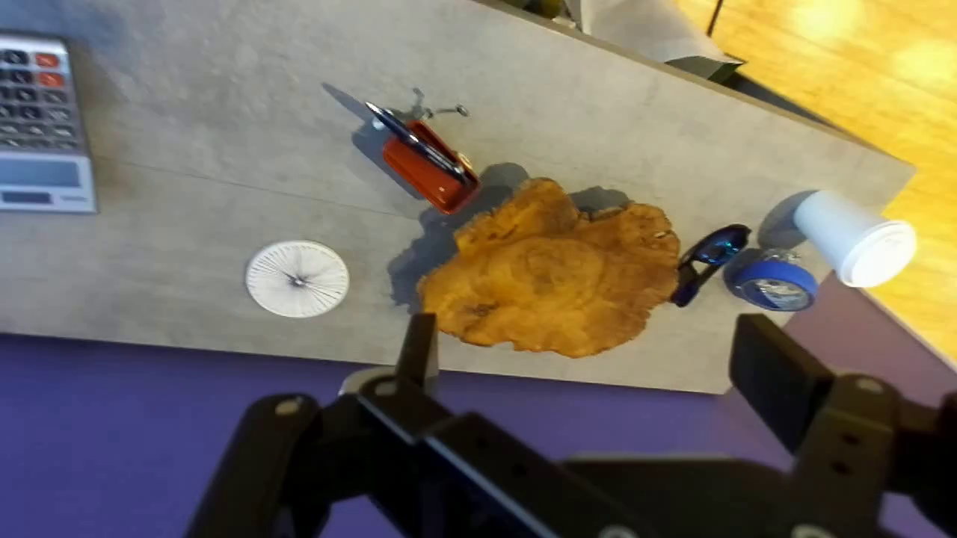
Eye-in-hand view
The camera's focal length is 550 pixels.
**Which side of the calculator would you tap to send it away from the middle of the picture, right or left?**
right

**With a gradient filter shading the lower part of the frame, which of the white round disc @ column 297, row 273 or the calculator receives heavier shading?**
the white round disc

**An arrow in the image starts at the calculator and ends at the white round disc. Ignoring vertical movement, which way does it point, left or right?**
right

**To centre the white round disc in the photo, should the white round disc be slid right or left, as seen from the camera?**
right

